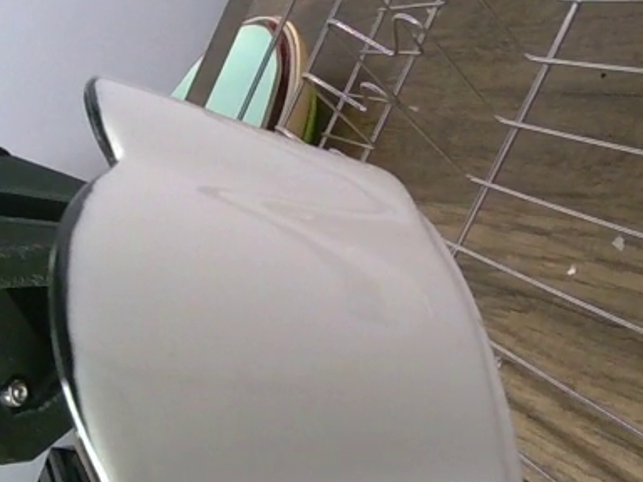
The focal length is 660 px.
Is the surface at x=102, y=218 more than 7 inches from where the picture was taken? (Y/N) N
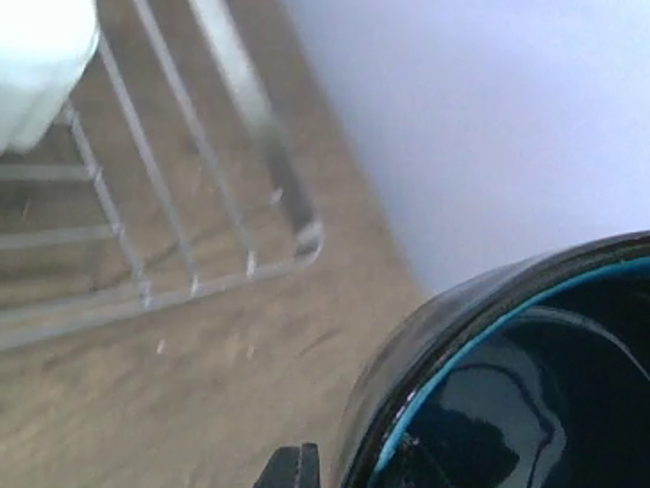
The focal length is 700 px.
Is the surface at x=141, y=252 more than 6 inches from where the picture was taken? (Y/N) Y
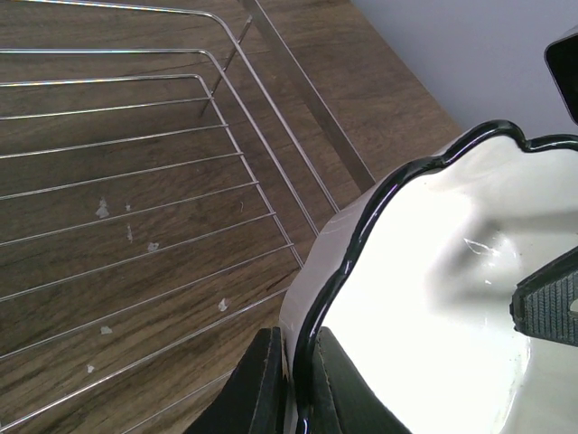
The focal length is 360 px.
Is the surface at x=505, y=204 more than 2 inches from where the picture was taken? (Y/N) Y
